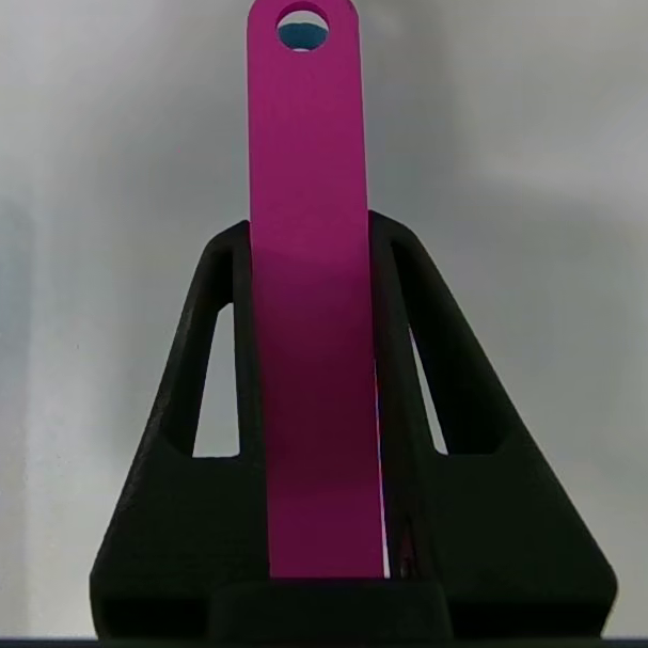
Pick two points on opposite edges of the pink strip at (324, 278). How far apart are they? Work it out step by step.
Actual size ≈ 2.0 cm
Edges: (253, 282), (369, 277)
Size in pixels = √((369 − 253)² + (282 − 277)²) = 116 px
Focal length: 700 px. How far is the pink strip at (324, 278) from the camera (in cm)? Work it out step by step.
Depth = focal length × actual size / size in pixels = 700 × 2.0 / 116 = 12.1 cm
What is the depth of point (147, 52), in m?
0.15
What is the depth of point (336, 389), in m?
0.12
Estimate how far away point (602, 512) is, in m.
0.14
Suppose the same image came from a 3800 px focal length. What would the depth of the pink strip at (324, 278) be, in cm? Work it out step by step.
Depth = focal length × actual size / size in pixels = 3800 × 2.0 / 116 = 65.5 cm
